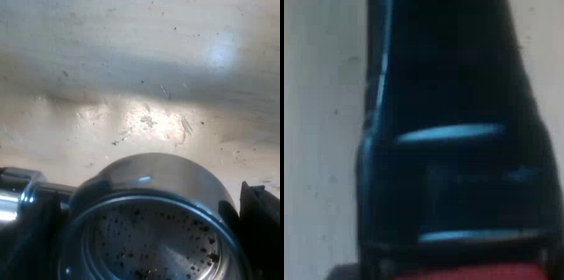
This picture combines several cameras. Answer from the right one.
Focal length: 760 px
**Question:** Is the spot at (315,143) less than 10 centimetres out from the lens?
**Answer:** Nope.

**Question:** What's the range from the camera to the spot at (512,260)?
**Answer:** 9.9 centimetres.

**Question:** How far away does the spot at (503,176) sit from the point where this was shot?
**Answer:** 10.1 centimetres.

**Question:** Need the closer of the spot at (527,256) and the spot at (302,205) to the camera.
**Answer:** The spot at (527,256).

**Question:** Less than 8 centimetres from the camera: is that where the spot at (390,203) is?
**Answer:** Nope.

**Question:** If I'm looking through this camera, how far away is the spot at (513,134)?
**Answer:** 10.5 centimetres.

